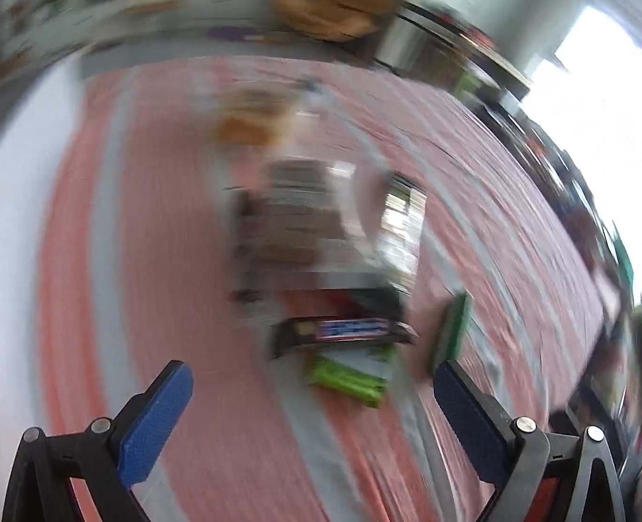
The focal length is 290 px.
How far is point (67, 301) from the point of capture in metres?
0.15

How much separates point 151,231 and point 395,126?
38.2cm

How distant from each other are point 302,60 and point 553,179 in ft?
2.55

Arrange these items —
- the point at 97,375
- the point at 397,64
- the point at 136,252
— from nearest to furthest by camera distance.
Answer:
the point at 97,375, the point at 136,252, the point at 397,64

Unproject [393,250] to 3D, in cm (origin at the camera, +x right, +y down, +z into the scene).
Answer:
(5.7, -0.8, 22.2)

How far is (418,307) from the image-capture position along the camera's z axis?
24.6cm

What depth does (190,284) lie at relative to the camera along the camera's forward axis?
0.629ft

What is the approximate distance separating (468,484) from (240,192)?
316 mm

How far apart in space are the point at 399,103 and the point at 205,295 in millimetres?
496

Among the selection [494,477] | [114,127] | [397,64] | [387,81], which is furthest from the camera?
[397,64]

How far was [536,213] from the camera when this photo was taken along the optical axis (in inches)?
18.49

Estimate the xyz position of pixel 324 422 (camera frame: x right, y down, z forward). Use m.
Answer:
(0.003, 0.106, 0.172)

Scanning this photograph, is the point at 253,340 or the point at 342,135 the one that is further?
the point at 342,135

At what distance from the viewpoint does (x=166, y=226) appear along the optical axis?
20.8 cm

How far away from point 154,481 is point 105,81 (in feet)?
1.64

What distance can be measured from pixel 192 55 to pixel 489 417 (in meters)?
2.07

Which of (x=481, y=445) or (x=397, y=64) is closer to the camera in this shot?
(x=481, y=445)

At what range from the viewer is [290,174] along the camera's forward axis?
0.22 meters

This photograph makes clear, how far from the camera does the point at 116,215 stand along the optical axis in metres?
0.20

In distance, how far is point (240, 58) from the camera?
1.343 feet

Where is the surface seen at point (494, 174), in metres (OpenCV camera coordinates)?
(0.335, -0.172, 0.475)

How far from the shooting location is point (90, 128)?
23.5 centimetres

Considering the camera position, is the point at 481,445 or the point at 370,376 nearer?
the point at 481,445
